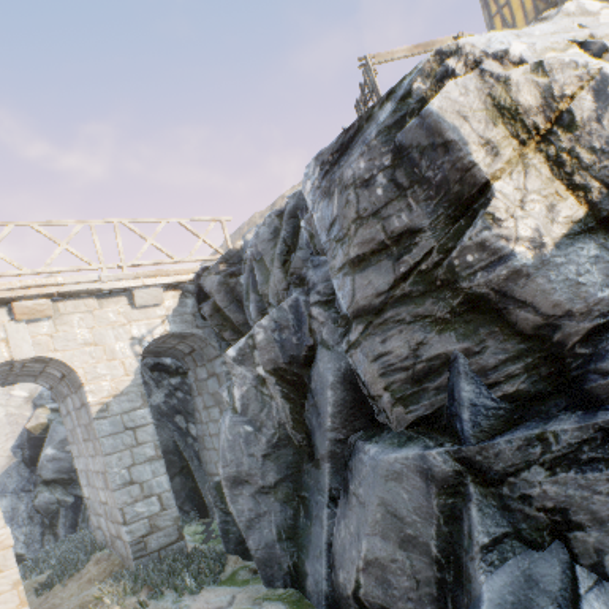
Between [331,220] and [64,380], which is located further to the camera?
[64,380]

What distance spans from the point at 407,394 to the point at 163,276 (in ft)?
24.2

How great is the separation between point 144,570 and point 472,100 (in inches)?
372

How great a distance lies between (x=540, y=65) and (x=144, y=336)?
9060 mm

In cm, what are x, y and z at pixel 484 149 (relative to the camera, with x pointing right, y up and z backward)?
(202, 168, -577)

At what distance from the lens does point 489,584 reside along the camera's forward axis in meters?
5.08

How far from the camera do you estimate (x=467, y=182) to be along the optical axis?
5847 mm

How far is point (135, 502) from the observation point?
412 inches

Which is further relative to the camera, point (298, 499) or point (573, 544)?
point (298, 499)

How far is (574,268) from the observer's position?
17.1ft

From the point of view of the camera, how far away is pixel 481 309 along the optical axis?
19.5 feet

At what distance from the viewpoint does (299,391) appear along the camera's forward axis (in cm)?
835

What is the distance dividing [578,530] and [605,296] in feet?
8.21

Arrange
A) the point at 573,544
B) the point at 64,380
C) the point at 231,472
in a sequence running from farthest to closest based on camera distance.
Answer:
the point at 64,380 → the point at 231,472 → the point at 573,544

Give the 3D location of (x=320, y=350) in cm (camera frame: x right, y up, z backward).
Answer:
(26, -72, -761)

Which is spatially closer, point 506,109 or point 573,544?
point 573,544

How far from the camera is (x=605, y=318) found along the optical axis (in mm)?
5031

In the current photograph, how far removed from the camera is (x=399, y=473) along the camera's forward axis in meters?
5.99

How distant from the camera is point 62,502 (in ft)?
66.2

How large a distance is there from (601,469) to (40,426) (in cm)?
2200

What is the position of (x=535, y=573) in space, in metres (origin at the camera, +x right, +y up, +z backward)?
(2.55, -2.96, -5.01)

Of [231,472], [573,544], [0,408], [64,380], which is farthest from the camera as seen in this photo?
[0,408]

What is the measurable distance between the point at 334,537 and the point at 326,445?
1365mm
